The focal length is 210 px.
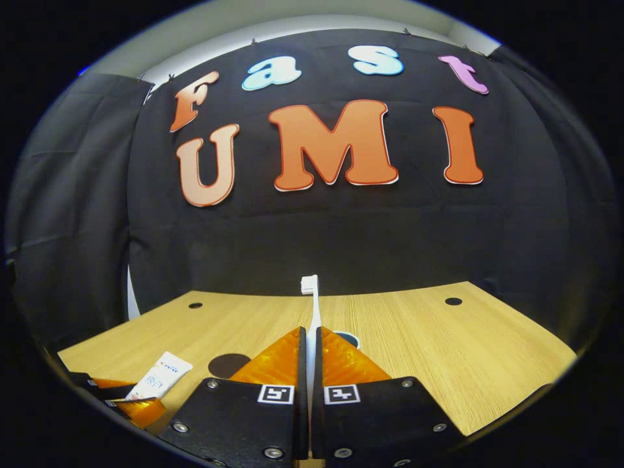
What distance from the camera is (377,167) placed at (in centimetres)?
51.1

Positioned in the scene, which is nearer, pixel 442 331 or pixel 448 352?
pixel 448 352

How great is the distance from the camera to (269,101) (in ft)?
1.690

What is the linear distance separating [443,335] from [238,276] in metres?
0.640

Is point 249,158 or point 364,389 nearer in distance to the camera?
point 364,389

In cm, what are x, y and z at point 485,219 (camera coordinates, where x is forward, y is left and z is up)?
(47.6, -54.1, 5.7)

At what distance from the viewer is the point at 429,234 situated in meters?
0.532

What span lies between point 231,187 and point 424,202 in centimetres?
57.2

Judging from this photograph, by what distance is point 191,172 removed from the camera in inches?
24.37

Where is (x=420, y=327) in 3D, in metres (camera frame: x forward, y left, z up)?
(0.366, -0.240, -0.231)

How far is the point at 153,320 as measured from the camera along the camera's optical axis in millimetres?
416

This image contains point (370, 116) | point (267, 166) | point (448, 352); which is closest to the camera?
point (448, 352)

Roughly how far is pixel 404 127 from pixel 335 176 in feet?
0.866

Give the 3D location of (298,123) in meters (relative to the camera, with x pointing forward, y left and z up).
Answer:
(0.516, 0.037, 0.361)

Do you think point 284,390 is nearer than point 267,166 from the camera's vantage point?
Yes

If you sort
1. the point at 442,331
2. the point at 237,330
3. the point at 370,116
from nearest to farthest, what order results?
the point at 442,331
the point at 237,330
the point at 370,116

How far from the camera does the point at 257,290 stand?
2.198 feet

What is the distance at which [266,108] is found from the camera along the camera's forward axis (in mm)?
523

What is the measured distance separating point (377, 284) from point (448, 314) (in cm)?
24.8

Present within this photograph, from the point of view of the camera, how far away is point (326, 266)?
608 mm

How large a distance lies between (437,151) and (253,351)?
722 mm

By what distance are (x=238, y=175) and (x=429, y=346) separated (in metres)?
0.699

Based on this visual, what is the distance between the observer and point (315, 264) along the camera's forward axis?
0.612 metres
